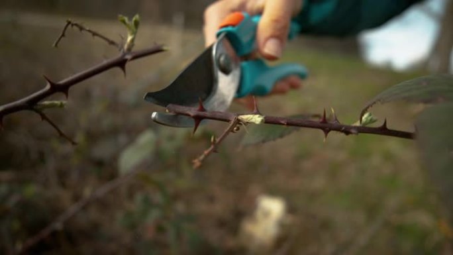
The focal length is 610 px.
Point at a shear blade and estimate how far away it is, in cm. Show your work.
Position in the image: (201, 85)
Endpoints: (155, 121), (237, 55)
Size in the image = sqrt((237 - 155)^2 + (121 - 55)^2) = 105 px
Physical size ≈ 8.7 cm
Distance = focal length * physical size / size in the image = 610 * 8.7 / 105 = 50.5 cm
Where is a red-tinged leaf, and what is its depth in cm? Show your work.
Position in the image: (270, 131)
Endpoints: (242, 141), (318, 116)
Size in the image = sqrt((318 - 242)^2 + (141 - 116)^2) = 80 px
Physical size ≈ 6.0 cm
Distance = focal length * physical size / size in the image = 610 * 6.0 / 80 = 45.8 cm
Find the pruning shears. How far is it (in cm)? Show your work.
Position in the image: (224, 73)
Endpoints: (152, 115), (299, 26)
Size in the image = sqrt((299 - 152)^2 + (115 - 26)^2) = 172 px
Physical size ≈ 15.3 cm
Distance = focal length * physical size / size in the image = 610 * 15.3 / 172 = 54.3 cm
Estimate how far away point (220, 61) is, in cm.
53.4
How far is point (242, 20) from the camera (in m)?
0.564
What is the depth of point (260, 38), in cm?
58.9
